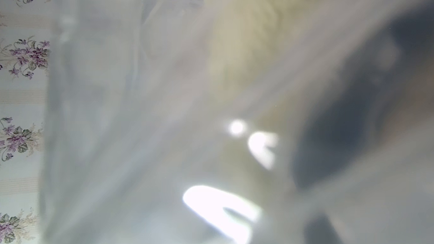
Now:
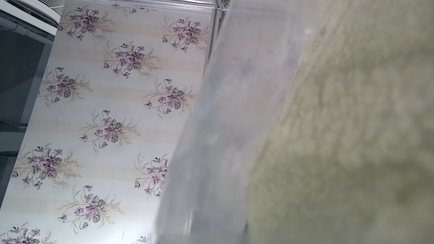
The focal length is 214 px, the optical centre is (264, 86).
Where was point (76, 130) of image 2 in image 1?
out of view
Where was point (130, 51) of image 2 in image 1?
[32, 47]
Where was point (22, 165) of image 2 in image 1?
out of view
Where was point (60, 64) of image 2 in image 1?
out of view
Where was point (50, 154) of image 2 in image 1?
out of view
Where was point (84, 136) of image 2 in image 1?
out of view
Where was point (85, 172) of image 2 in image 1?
out of view
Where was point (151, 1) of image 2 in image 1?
out of view
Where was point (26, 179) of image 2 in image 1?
out of view
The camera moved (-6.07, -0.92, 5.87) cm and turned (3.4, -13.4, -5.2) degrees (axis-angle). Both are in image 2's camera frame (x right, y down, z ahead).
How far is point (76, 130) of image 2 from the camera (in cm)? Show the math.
Same point in image 1: out of view, so can't triangulate
Depth by eye ≈ 68.0 cm
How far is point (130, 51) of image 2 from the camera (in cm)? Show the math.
Same point in image 1: (32, 47)
Lens distortion: small
Corrected for the turn = (32, 47) rotated by (-3.4, 13.4, 5.2) degrees = (125, 51)
Shift in x = 125 − 130 = -5 px, too small to triangulate
Depth by eye ≈ 74.2 cm
